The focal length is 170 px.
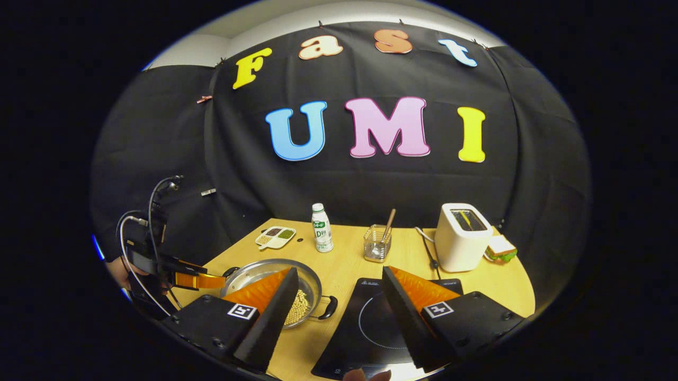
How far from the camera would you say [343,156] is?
83.1 cm

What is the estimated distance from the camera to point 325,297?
39.2 centimetres

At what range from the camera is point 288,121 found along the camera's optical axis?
0.792 m

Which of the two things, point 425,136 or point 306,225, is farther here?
point 306,225

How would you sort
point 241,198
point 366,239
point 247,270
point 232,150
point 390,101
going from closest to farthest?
point 247,270 < point 366,239 < point 390,101 < point 232,150 < point 241,198

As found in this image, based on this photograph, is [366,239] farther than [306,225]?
No

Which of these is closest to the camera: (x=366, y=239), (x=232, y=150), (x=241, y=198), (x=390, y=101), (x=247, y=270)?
(x=247, y=270)

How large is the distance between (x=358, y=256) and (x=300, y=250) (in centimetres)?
23.6

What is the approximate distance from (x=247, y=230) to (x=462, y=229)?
45.60 inches

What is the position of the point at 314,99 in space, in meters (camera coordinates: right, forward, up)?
(-0.134, 0.754, 0.566)

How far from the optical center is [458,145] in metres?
0.659

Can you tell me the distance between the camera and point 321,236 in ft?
1.932

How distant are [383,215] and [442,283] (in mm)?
564

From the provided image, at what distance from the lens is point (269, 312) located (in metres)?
0.071

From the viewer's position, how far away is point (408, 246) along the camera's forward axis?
58.5 centimetres

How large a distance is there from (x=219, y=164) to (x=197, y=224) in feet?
1.848

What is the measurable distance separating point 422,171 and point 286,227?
72.7 cm

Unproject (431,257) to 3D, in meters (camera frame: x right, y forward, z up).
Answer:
(0.309, 0.481, -0.241)

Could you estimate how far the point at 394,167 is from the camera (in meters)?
0.778

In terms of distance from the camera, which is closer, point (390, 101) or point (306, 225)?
point (390, 101)

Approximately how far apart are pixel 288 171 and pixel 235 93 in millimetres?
659

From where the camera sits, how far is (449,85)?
0.566 meters

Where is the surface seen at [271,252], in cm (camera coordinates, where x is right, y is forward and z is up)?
(-28.7, 63.7, -27.1)
